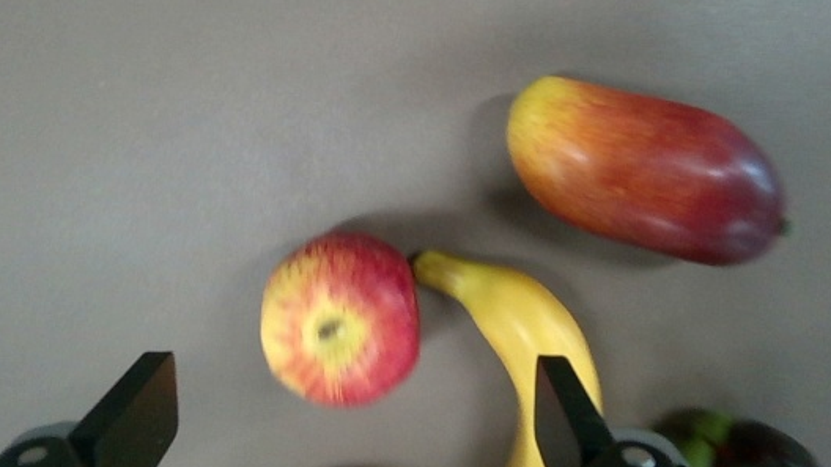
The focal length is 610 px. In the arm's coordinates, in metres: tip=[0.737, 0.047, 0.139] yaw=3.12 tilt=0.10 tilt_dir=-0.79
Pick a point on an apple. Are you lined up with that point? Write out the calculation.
Apple: pixel (342, 316)
Going straight down, the gripper lands at: (381, 309)
Offset right in the image ≈ -0.016 m
Offset up in the image ≈ -0.002 m
Image right, in the arm's axes = (cos(yaw), sin(yaw)) = (cos(3.12), sin(3.12)) = (-1.000, 0.022)
Image up, in the arm's axes = (-sin(yaw), cos(yaw)) = (-0.022, -1.000)
Move = offset right * image right + offset up * image up = -0.016 * (-1.000, 0.022) + (-0.002) * (-0.022, -1.000) = (0.016, 0.002) m
New position = tip + move = (0.737, 0.047) + (0.016, 0.002) = (0.753, 0.049) m
Distance to move = sqrt(0.016^2 + 0.002^2) = 0.016 m
Lined up (within 0.02 m)? 0.016 < 0.02, so yes
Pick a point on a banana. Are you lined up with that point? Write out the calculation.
Banana: pixel (526, 324)
Going straight down, the gripper lands at: (381, 309)
Offset right in the image ≈ 0.061 m
Offset up in the image ≈ -0.015 m
Image right, in the arm's axes = (cos(yaw), sin(yaw)) = (cos(3.12), sin(3.12)) = (-1.000, 0.022)
Image up, in the arm's axes = (-sin(yaw), cos(yaw)) = (-0.022, -1.000)
Move = offset right * image right + offset up * image up = 0.061 * (-1.000, 0.022) + (-0.015) * (-0.022, -1.000) = (-0.061, 0.016) m
New position = tip + move = (0.737, 0.047) + (-0.061, 0.016) = (0.676, 0.063) m
Distance to move = sqrt((-0.061)^2 + 0.016^2) = 0.063 m
Lined up (within 0.02 m)? 0.063 >= 0.02, so no
